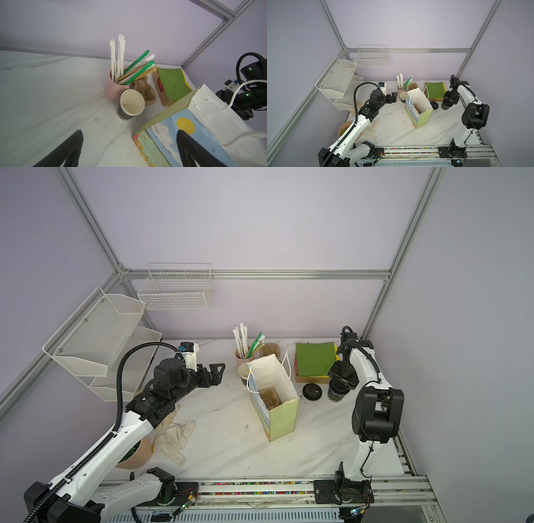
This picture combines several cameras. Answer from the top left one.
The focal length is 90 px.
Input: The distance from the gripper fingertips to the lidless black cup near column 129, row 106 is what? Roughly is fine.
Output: 0.31 metres from the fingertips.
